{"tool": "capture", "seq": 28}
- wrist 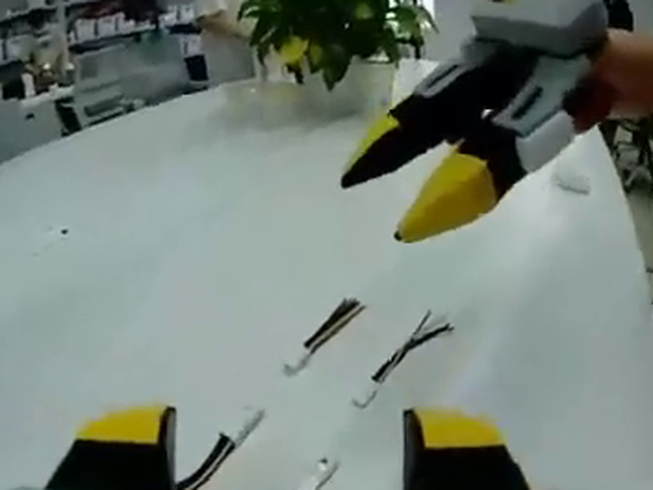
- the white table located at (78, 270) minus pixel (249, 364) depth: 9 centimetres.
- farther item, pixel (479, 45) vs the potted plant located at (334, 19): The potted plant located at (334, 19).
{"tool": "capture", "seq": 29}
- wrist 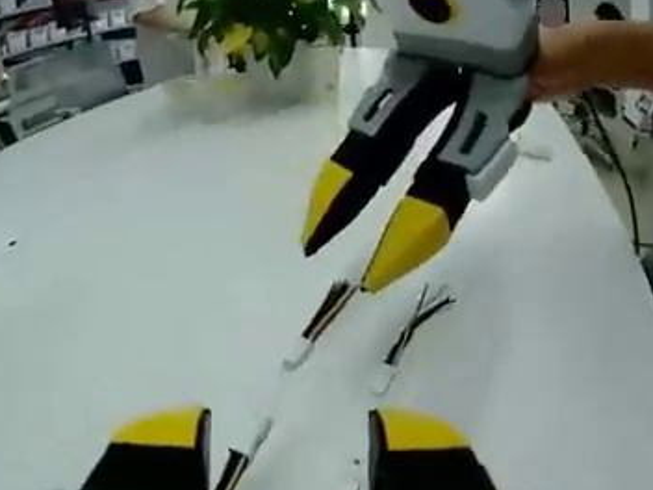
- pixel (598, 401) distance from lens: 17 centimetres.
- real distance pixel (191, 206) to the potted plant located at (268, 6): 43 centimetres.
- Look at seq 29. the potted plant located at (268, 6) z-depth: 59 centimetres.
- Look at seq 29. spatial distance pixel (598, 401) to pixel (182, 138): 63 centimetres.
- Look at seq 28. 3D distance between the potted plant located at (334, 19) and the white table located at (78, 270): 58 centimetres.
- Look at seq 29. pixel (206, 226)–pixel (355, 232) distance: 13 centimetres.
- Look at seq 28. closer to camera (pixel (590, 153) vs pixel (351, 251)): Pixel (351, 251).
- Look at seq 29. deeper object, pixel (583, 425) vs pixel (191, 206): Pixel (191, 206).
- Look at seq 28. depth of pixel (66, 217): 43 centimetres.
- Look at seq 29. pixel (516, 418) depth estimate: 17 centimetres.
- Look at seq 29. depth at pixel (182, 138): 59 centimetres.
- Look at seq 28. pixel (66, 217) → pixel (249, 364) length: 37 centimetres.
